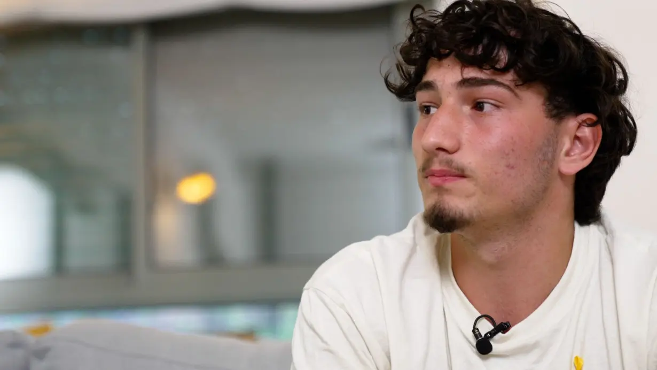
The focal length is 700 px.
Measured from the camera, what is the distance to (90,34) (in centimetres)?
286

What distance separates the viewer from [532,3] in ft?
4.82

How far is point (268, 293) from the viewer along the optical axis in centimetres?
260

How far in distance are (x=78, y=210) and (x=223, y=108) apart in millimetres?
723

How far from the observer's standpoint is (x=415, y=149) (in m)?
1.41

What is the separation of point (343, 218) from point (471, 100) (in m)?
1.45

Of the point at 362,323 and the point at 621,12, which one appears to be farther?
the point at 621,12

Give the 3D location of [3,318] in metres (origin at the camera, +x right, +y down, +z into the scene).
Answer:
(-1.26, 0.52, 2.72)

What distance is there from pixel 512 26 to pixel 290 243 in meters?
1.57

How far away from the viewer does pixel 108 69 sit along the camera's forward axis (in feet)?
9.27

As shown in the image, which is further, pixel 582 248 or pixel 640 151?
pixel 640 151

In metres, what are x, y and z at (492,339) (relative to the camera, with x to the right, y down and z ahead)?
(0.30, 0.29, 1.30)

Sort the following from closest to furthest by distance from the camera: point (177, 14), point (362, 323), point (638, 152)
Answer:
point (362, 323), point (638, 152), point (177, 14)

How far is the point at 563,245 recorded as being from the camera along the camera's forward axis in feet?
4.67

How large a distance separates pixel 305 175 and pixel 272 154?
153mm

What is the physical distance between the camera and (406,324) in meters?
1.32

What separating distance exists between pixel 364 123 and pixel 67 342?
155 centimetres

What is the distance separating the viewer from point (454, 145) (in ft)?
4.23

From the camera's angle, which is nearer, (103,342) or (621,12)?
(103,342)

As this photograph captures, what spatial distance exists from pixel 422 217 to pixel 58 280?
1.76 m

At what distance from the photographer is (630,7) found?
208 cm

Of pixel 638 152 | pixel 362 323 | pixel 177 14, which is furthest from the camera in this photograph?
pixel 177 14

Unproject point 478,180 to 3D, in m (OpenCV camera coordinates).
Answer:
(0.28, -0.01, 1.30)
